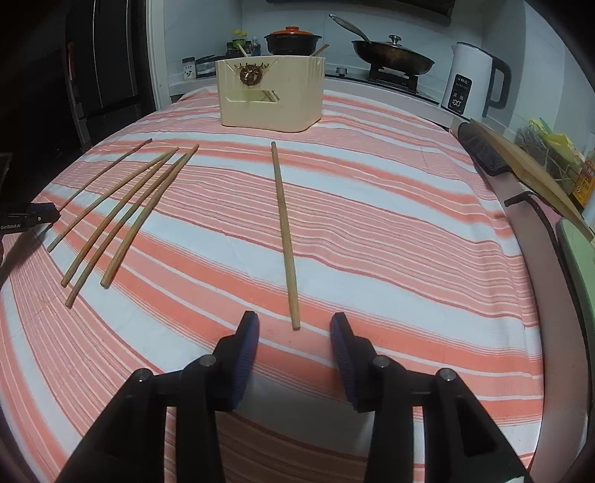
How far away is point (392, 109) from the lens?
0.475 meters

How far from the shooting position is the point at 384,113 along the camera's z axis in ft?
1.453

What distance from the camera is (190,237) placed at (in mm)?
166

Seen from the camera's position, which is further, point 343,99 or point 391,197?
point 343,99

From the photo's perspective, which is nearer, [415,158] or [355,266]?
[355,266]

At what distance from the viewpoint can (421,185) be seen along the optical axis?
8.79 inches

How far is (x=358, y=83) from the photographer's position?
0.512 metres

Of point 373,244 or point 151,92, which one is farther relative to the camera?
point 151,92

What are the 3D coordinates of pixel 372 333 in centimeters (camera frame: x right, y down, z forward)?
(4.5, 4.4, 12.1)

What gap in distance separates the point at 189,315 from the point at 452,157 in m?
0.429

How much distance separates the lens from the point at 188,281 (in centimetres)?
14.1

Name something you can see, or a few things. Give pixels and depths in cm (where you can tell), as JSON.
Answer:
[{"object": "white kettle", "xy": [468, 80]}, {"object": "cream utensil holder", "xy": [269, 93], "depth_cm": 27.0}]

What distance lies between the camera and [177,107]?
1.632 ft

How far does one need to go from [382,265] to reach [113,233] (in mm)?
233

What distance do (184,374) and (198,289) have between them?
0.077 meters

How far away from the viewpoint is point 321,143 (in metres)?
0.280

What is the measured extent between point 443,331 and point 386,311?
43mm

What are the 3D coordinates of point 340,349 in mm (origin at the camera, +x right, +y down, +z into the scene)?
(22, 43, 97)
